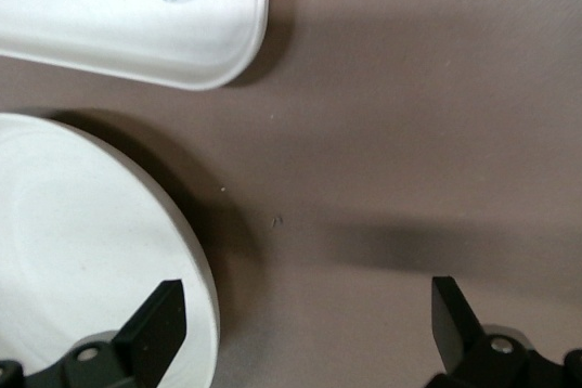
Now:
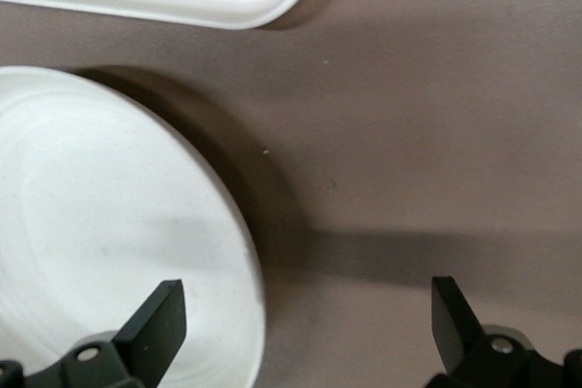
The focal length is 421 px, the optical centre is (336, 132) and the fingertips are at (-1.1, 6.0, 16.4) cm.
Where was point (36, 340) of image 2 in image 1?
[23, 346]
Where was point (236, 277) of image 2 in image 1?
[197, 295]
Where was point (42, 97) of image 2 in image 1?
[30, 134]
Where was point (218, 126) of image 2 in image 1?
[182, 166]
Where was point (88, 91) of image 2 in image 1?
[67, 133]
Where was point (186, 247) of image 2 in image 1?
[154, 267]
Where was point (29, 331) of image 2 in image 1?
[16, 337]
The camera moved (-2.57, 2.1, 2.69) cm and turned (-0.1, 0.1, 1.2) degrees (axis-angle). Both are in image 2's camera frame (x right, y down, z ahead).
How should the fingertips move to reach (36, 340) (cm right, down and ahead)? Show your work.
In image 1: (23, 346)
Lens distortion: small
Corrected for the turn = (23, 346) rotated by (0.1, -0.1, -1.2) degrees = (27, 352)
Parallax in y = 352 - 340 = 12 px
Pixels from centre = 352 - 132 = 220 px
Depth = (focal length * move down - pixels from centre * move ahead) / parallax = (421 * 2.1 - 220 * 2.69) / 12 = (884.1 - 591.8) / 12 = 292.3 / 12 = 24.4 cm
Right of the camera: about -17.6 cm
Down from the camera: about 12.3 cm
Offset = (right, down, depth) - fingertips = (-17.6, 12.3, 24.4) - (-1.1, 6.0, 16.4) = (-16.5, 6.3, 8.0) cm
If I closed now, would that point be between the fingertips? no
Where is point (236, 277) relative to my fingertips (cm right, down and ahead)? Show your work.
In image 1: (197, 295)
Lens distortion: small
Corrected for the turn = (197, 295) rotated by (0.1, -0.1, -1.2) degrees = (200, 297)
Parallax in x = 200 - 236 = -36 px
Pixels from centre = 200 - 336 = -136 px
Depth = (focal length * move right - pixels from centre * move ahead) / parallax = (421 * (-2.57) - (-136) * 2.69) / (-36) = (-1081.97 - (-365.84)) / (-36) = -716.13 / (-36) = 19.9 cm
Right of the camera = (x - centre x) * depth / focal length = (236 - 336) * 19.9 / 421 = -4.7 cm
Down from the camera = (y - centre y) * depth / focal length = (277 - 132) * 19.9 / 421 = 6.9 cm
Offset = (right, down, depth) - fingertips = (-4.7, 6.9, 19.9) - (-1.1, 6.0, 16.4) = (-3.6, 0.9, 3.5) cm
If I closed now, would that point be between the fingertips? no
